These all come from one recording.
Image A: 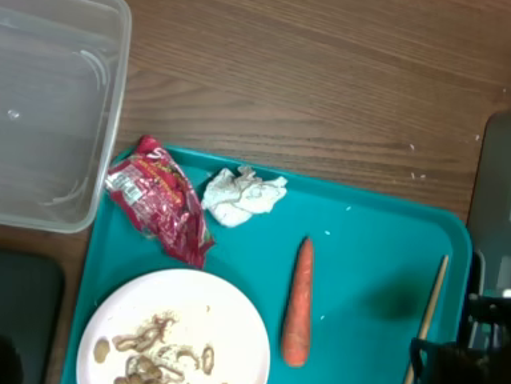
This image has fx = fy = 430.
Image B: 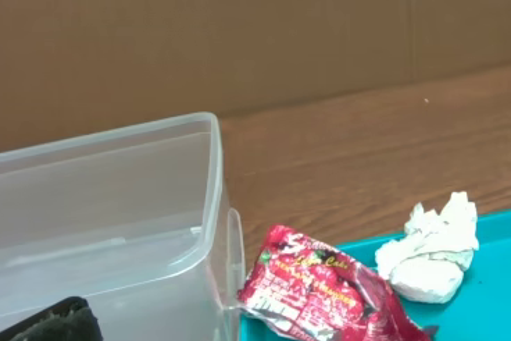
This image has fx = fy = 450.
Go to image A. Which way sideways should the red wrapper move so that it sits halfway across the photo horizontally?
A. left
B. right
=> B.
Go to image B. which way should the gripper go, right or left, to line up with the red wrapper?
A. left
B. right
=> B.
